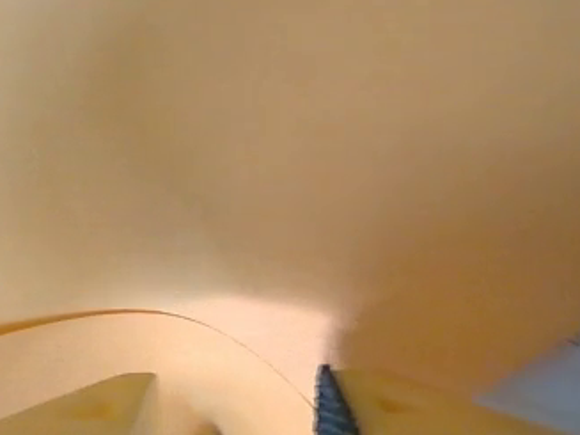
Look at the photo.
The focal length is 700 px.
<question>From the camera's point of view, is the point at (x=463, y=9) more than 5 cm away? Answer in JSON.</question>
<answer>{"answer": true}</answer>
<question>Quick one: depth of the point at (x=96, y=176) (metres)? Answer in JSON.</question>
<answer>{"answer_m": 0.111}</answer>
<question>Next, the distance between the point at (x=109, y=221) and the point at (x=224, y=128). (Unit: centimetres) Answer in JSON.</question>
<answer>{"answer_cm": 3.5}</answer>
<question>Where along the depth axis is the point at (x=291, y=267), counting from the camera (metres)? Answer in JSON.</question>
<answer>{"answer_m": 0.100}</answer>
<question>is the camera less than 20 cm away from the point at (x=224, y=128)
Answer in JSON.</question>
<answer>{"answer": true}</answer>
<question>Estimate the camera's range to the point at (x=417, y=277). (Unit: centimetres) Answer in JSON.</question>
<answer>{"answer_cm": 8.5}</answer>
